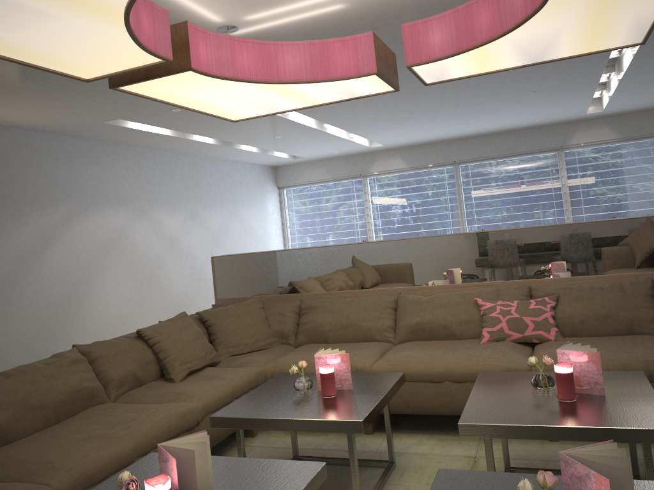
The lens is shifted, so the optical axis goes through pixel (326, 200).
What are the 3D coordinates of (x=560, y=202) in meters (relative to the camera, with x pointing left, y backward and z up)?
(-3.96, -9.57, -0.03)

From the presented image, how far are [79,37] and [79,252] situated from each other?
16.1ft

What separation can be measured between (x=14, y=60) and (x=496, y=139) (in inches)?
342

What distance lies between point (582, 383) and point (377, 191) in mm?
8673

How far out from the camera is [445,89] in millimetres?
6101

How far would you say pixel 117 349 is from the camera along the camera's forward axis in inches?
116

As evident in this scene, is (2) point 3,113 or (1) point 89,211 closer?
(2) point 3,113

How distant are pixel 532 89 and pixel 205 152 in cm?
480

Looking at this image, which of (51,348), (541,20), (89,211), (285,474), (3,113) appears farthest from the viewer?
(89,211)

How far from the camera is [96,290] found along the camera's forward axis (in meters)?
6.59

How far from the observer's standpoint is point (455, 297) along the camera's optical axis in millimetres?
3386

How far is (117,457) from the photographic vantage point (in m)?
2.13

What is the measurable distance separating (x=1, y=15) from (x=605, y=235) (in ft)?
10.5

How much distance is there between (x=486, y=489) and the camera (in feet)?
4.77

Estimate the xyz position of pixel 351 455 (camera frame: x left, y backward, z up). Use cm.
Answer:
(-9, -215, -97)

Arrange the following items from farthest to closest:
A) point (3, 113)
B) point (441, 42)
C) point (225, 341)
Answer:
point (3, 113), point (225, 341), point (441, 42)

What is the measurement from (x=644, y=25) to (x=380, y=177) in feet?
26.7

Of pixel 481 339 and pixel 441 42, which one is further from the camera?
pixel 481 339

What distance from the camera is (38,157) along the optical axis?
6.05 m

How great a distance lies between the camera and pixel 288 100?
334 cm

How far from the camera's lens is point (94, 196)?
6.74m

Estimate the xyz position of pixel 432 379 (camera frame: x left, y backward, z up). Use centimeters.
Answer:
(-53, -286, -91)
